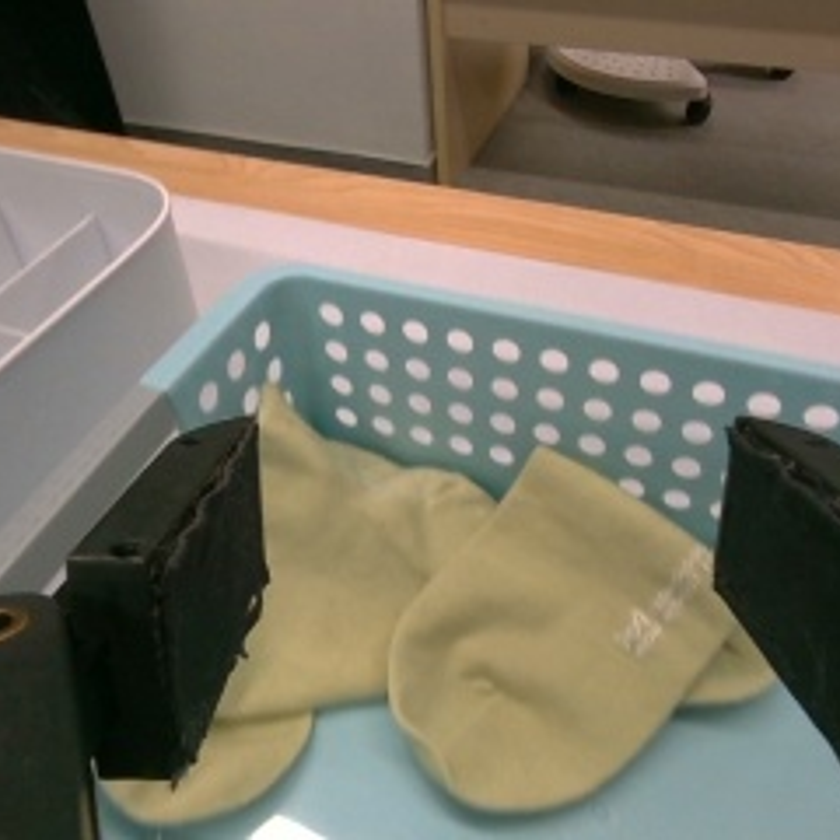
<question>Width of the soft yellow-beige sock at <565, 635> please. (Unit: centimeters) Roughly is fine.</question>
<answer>Around 10 centimetres</answer>
